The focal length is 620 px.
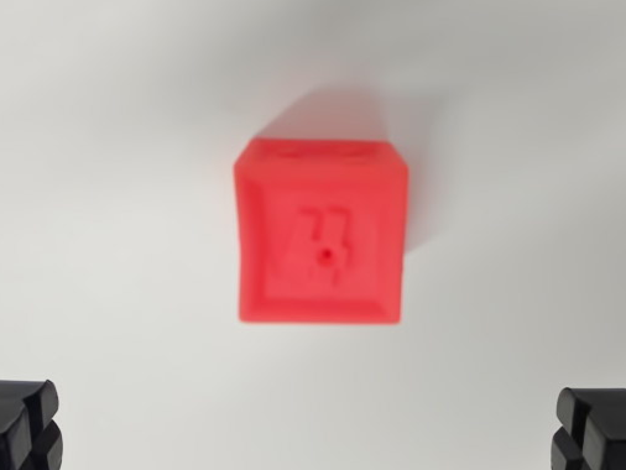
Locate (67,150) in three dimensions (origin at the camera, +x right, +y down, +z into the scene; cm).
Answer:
(-9.5, -3.3, 24.5)

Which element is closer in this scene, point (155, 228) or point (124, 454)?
point (155, 228)

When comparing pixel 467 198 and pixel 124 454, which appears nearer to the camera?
pixel 467 198

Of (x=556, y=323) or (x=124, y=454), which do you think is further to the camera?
(x=124, y=454)

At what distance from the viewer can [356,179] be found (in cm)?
19.5

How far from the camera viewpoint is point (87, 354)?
0.271 m

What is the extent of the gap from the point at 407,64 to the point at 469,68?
23mm

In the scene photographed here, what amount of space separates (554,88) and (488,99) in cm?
2.5

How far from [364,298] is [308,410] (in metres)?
0.093

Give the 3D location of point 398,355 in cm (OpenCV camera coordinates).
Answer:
(3.7, 5.2, 26.8)

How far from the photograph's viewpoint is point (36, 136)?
0.800ft

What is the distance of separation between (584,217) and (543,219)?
16 millimetres

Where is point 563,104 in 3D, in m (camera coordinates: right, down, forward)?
(0.094, -0.049, 0.235)

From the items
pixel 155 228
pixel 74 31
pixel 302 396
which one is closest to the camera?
pixel 74 31

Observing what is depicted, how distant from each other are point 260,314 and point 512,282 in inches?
4.43

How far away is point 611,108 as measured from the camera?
0.772 ft

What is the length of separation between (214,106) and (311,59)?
4.1 cm

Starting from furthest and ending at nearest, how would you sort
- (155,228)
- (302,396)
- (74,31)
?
(302,396) > (155,228) > (74,31)

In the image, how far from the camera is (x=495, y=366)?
26.9 centimetres

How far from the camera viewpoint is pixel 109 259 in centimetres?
25.8

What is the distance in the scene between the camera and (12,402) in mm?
105

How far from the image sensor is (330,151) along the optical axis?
8.52 inches

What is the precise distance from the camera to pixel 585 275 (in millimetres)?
255
